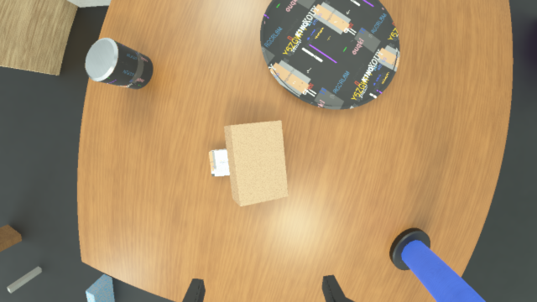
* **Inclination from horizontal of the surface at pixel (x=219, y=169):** 0 degrees
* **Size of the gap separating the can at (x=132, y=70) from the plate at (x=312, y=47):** 0.20 m
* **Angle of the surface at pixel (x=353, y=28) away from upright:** 90 degrees
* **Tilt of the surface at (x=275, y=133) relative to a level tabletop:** 24 degrees
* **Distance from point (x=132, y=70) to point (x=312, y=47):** 0.29 m
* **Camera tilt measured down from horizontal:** 83 degrees
